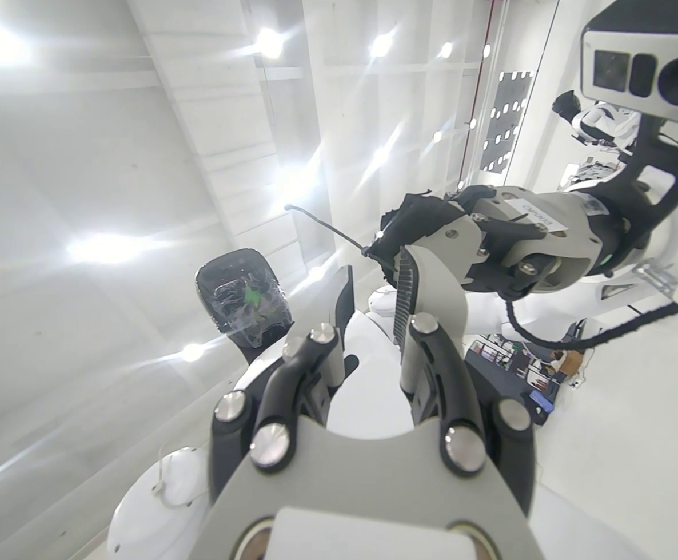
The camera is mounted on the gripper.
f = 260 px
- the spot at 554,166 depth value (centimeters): 591
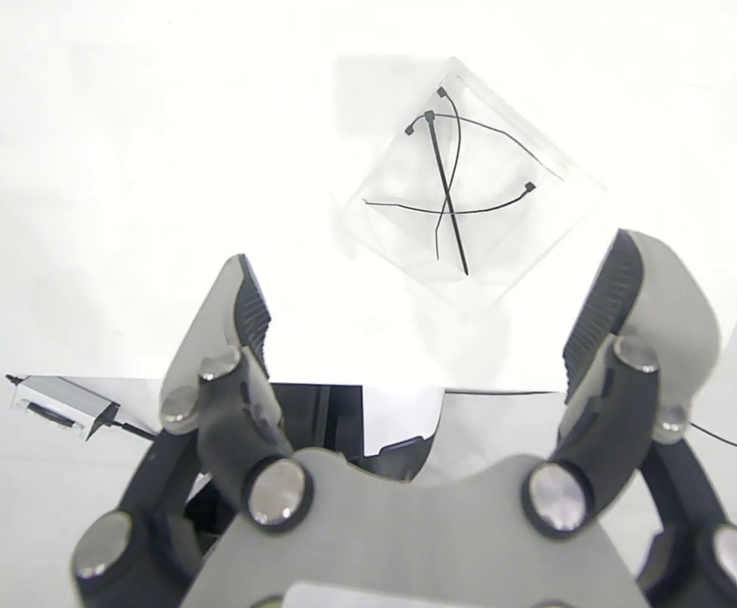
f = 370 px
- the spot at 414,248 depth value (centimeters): 22
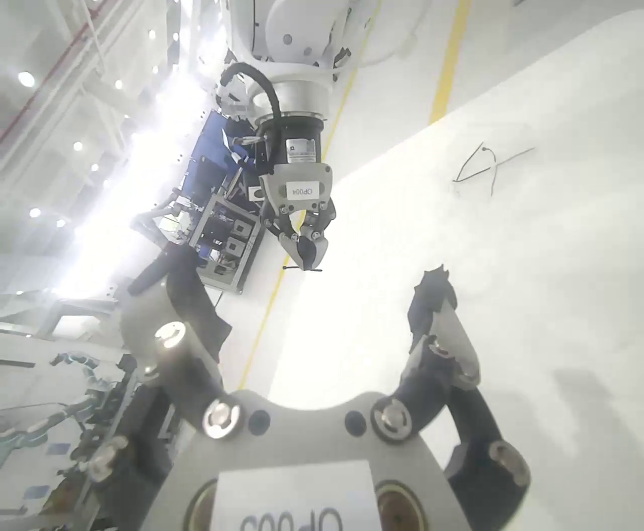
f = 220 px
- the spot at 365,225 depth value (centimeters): 53
